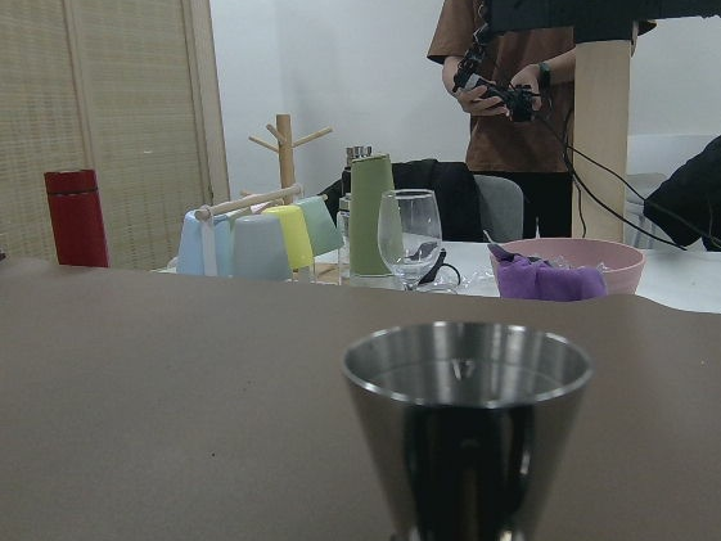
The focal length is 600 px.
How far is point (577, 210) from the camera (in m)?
1.132
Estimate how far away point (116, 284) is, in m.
0.691
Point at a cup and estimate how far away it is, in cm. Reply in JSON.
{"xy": [261, 257], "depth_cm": 76.1}
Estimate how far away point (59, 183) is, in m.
0.804
